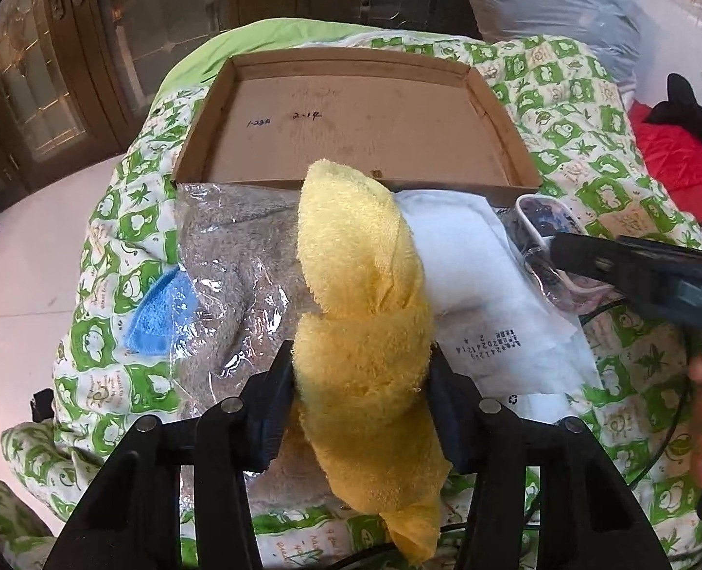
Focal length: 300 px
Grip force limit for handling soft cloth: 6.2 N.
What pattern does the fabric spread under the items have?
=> It has a green and white cartoon print.
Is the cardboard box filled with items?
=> No, it looks empty.
The bagged grey plush at column 246, row 272 and the spot at pixel column 229, row 239: distance?
=> About 2.0 cm.
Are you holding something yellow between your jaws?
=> Yes, a yellow fluffy cloth is between your black jaws.
depth from camera for the spot at pixel column 203, row 272
=> About 12.8 cm.
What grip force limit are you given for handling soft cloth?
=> 6.2 N
